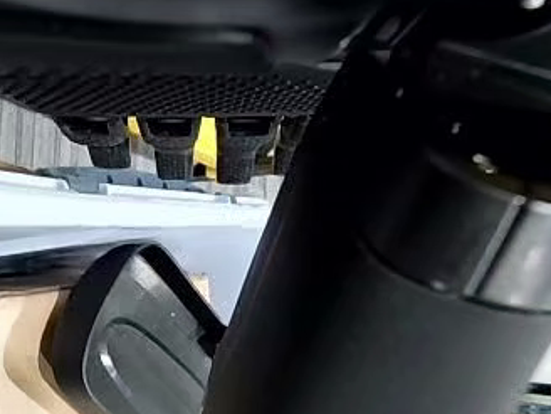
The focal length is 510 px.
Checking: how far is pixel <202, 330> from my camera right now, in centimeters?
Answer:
42.2 cm
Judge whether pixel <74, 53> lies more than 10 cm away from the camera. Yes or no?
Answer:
no
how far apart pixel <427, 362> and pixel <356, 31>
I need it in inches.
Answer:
1.5 in
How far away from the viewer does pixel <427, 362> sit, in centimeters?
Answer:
6.3 cm
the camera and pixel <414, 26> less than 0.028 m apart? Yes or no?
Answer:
no
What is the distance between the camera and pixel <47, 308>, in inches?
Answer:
12.6 in
